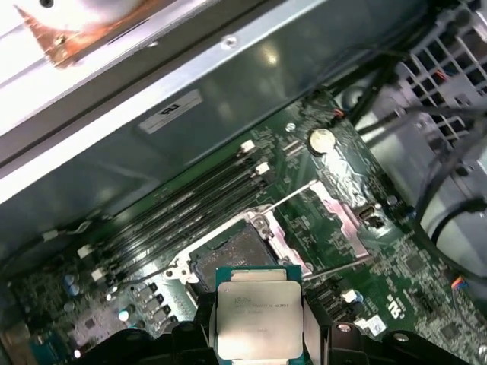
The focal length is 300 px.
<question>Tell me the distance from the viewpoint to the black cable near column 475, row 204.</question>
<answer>0.249m.</answer>
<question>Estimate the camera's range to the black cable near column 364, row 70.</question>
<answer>0.267m.</answer>
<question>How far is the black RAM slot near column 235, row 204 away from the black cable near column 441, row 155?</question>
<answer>0.184m.</answer>
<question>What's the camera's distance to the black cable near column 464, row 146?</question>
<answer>0.176m.</answer>
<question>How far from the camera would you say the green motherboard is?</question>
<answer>0.246m.</answer>
